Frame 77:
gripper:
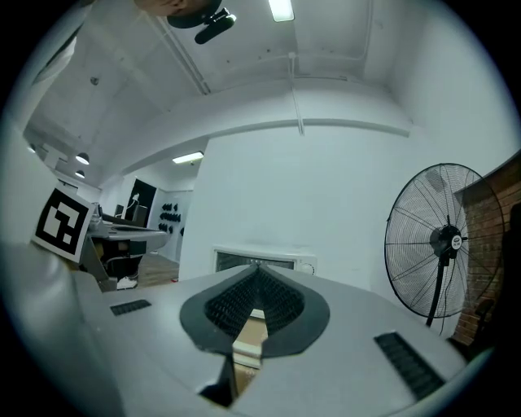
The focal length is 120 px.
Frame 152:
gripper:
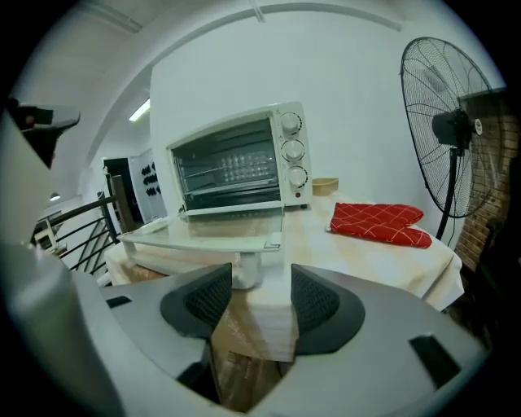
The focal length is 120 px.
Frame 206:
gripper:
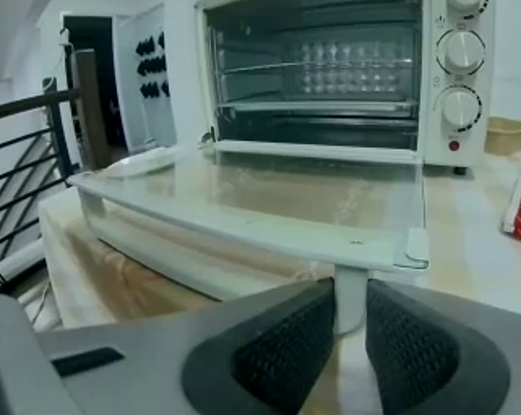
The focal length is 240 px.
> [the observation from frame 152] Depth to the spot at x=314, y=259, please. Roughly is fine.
148 mm
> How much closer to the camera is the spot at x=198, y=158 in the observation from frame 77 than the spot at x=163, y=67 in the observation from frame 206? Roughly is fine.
819 mm
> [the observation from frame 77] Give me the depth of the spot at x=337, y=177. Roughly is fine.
804 mm
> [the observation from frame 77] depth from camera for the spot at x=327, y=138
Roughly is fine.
903 mm
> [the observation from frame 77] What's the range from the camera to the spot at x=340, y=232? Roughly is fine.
712 mm
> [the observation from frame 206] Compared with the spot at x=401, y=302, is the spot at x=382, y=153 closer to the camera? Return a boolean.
false
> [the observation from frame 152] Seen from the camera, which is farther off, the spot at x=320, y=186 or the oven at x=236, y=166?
the oven at x=236, y=166
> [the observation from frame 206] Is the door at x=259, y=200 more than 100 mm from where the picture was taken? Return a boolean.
true
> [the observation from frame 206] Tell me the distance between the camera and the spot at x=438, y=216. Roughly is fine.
185 mm
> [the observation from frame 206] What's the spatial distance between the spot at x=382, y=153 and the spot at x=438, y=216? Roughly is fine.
116 mm
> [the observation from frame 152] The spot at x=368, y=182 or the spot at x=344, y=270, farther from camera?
the spot at x=368, y=182
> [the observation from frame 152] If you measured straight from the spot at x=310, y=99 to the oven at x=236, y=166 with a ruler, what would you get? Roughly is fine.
526 mm
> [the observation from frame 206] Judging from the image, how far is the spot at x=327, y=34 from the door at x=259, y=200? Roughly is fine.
409 mm
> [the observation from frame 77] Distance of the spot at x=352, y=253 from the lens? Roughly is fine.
658 mm
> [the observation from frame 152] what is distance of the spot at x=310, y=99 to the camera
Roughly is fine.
492 mm
